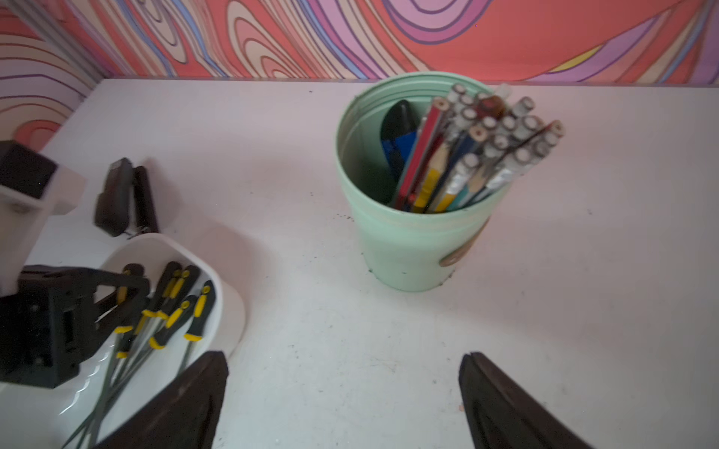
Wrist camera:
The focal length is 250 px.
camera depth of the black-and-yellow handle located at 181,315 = 0.286 metres
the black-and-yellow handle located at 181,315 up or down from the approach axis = down
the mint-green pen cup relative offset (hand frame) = 0.036 metres right; 0.008 metres up; 0.074 metres forward
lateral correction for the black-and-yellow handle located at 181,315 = left
